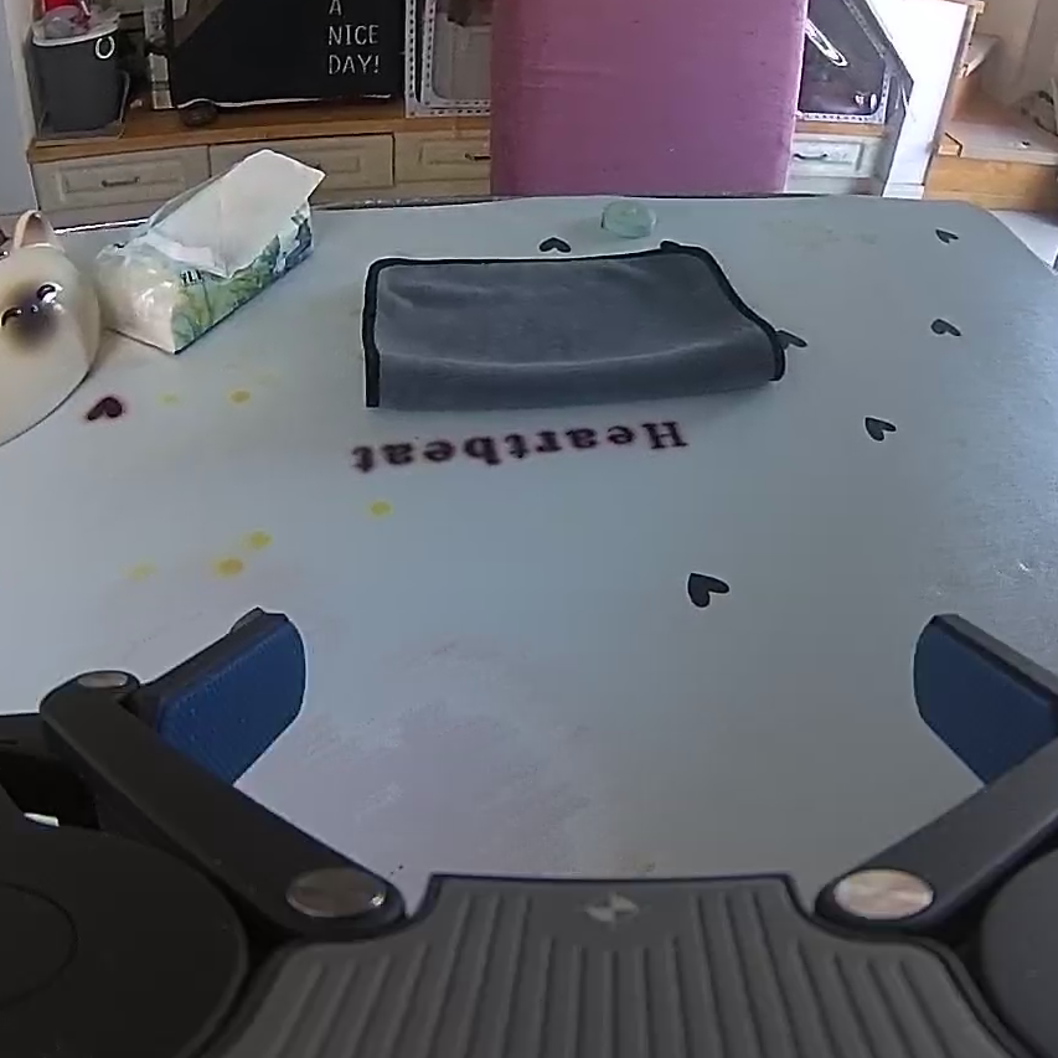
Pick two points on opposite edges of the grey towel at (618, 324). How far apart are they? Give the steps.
Physical size ≈ 29.4 cm
Edges: (364, 339), (757, 316)
Apparent size = sqrt((757 - 364)^2 + (339 - 316)^2) = 394 px
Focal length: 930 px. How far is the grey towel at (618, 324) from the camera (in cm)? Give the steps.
Distance from the camera = focal length * physical size / apparent size = 930 * 29.4 / 394 = 69.4 cm
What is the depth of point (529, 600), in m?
0.501
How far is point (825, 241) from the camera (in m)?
0.877
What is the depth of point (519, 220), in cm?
83.7
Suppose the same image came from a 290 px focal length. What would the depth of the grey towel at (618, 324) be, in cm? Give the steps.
Distance from the camera = focal length * physical size / apparent size = 290 * 29.4 / 394 = 21.6 cm
